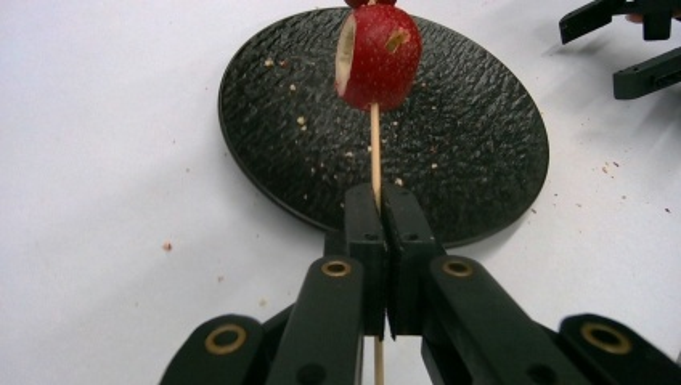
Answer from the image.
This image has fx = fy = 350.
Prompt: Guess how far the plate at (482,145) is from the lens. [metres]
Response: 0.225 m.

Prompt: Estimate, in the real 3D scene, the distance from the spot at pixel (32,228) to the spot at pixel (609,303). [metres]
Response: 0.301 m.

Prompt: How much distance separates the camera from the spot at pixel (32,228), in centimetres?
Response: 17.0 cm.

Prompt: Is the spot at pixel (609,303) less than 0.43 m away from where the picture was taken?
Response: Yep.

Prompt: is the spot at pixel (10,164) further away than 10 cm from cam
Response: Yep.

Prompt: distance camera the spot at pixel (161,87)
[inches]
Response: 9.2 in.

